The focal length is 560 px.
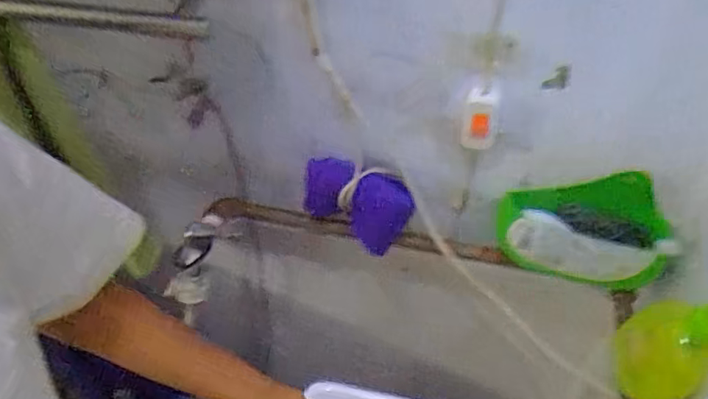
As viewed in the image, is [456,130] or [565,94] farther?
[456,130]

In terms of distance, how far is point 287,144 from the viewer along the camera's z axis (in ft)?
2.239

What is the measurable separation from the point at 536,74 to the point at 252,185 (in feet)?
1.249

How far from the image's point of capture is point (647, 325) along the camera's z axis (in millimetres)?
568

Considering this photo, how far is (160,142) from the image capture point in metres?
0.723

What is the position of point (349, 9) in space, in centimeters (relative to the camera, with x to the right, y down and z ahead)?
(-0.4, -19.4, 57.1)

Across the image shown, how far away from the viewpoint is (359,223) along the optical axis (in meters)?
0.720

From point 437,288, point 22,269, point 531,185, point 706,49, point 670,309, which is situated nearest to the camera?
point 22,269

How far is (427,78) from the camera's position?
59.4 centimetres

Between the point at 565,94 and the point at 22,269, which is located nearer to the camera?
the point at 22,269

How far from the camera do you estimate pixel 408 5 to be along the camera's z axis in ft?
1.767

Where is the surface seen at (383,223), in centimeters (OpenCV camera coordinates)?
(3.7, 3.0, 71.3)

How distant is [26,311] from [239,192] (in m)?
0.399

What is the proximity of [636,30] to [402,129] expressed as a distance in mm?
264

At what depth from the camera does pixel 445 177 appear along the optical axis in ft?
2.241

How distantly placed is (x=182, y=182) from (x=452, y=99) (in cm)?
37.9

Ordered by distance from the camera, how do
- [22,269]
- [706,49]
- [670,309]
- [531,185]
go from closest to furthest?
1. [22,269]
2. [706,49]
3. [670,309]
4. [531,185]

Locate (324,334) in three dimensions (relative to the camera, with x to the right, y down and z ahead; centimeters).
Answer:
(-5.4, 25.2, 104.6)

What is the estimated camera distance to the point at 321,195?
2.346ft

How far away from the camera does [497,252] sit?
701 mm

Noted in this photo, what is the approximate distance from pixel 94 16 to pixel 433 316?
66.6 centimetres

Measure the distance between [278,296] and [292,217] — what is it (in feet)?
0.891
